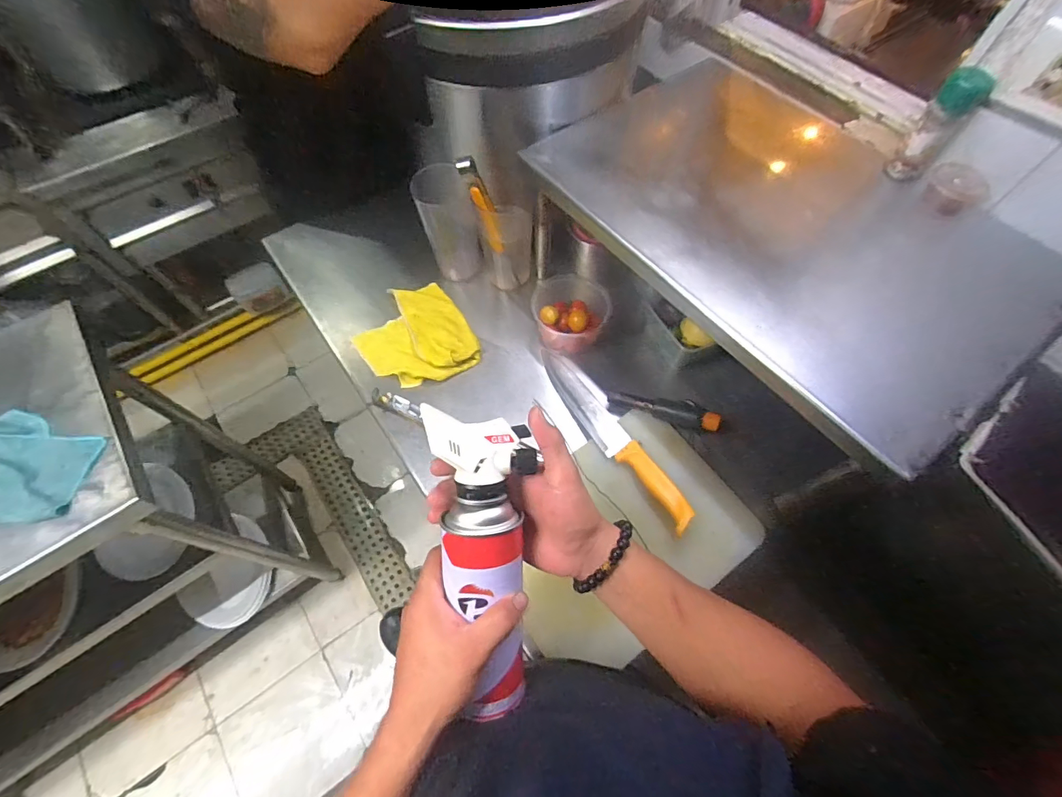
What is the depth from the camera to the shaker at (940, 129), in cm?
53.6
